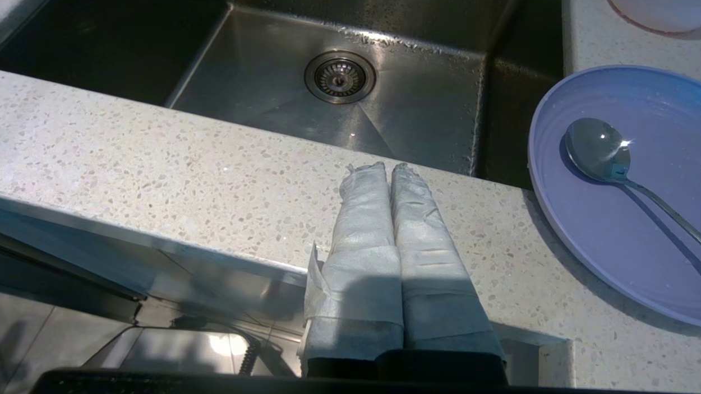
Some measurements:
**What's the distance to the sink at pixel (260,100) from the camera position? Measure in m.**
0.52 m.

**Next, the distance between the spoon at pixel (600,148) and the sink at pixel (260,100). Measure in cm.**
Somewhere around 42 cm.

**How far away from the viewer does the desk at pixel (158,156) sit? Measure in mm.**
About 246 mm from the camera.

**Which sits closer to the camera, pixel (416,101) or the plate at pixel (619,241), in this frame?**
It's the plate at pixel (619,241).

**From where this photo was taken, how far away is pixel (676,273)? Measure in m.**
Maybe 0.22 m.

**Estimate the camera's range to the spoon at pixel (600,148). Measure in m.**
0.25 m.

